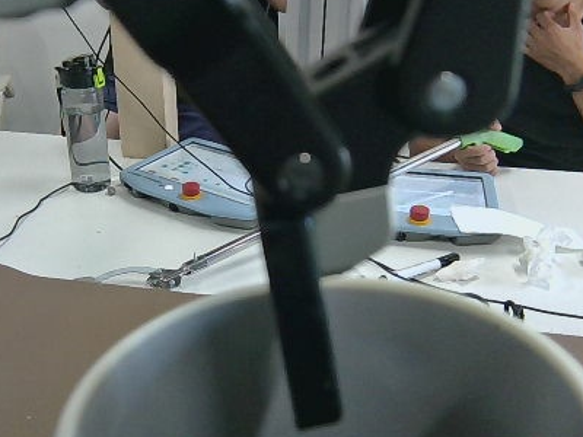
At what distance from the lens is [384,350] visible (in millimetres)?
144

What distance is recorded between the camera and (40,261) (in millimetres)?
960

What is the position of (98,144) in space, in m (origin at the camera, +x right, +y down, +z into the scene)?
(-0.333, -0.127, 1.145)

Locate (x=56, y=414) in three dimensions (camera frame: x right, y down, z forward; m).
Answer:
(-0.194, 0.162, 0.545)

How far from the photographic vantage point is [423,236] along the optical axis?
1027mm

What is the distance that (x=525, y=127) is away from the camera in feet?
4.741

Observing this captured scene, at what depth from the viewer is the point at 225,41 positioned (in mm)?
104

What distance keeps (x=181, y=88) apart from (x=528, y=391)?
0.082m

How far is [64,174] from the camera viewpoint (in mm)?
1238

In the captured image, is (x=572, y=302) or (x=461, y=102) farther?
(x=572, y=302)

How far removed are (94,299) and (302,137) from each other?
2.040 ft

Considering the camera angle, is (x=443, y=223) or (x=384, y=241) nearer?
(x=384, y=241)

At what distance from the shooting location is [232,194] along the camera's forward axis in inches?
43.43

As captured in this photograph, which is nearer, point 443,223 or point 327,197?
point 327,197

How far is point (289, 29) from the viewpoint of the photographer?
1.793 ft

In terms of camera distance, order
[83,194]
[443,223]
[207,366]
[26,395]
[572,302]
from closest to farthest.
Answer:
1. [207,366]
2. [26,395]
3. [572,302]
4. [443,223]
5. [83,194]

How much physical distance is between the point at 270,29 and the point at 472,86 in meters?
0.037

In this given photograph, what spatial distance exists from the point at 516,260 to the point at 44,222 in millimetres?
730

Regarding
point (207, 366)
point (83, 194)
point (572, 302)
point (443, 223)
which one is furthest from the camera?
point (83, 194)

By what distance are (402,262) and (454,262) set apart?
70mm

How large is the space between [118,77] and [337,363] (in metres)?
1.184

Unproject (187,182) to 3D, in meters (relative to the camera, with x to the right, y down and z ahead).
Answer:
(-0.171, -0.058, 1.093)

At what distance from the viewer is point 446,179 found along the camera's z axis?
1183 millimetres
